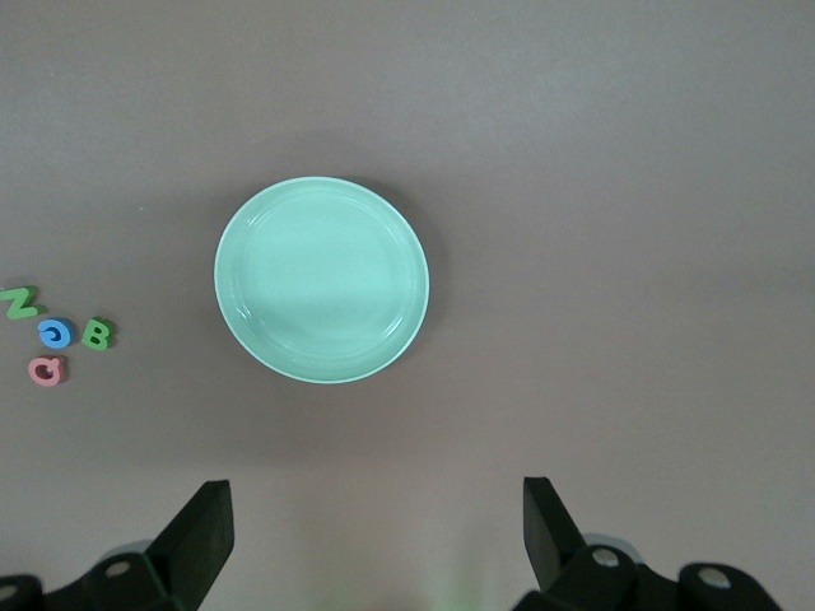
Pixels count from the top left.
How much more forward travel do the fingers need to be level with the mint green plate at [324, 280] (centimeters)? Approximately 32cm.
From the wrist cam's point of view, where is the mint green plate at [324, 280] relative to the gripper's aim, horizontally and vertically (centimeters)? 7cm left, then 5cm up.
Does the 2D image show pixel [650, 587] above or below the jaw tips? Below.
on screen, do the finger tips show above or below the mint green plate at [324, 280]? Below.
